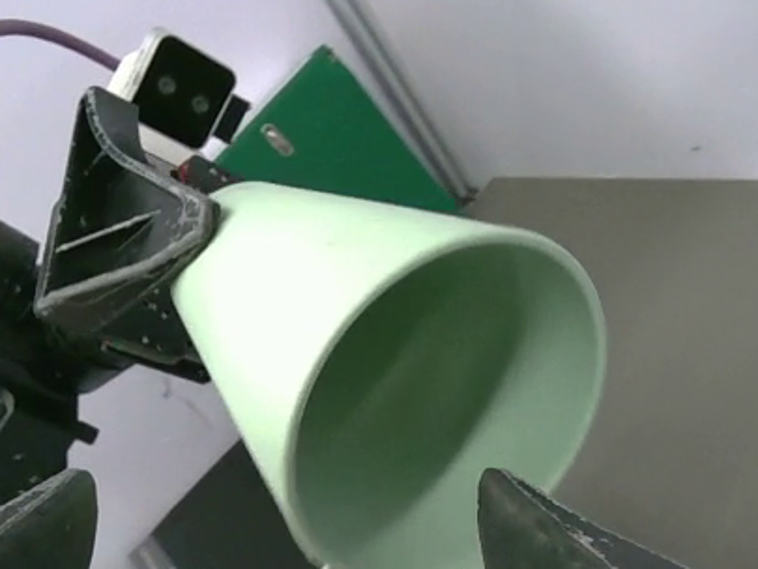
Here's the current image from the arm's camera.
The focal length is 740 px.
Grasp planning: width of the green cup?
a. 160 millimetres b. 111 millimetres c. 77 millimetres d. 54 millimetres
c
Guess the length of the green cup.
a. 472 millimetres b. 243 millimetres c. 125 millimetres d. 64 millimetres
c
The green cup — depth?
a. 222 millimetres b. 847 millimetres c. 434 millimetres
a
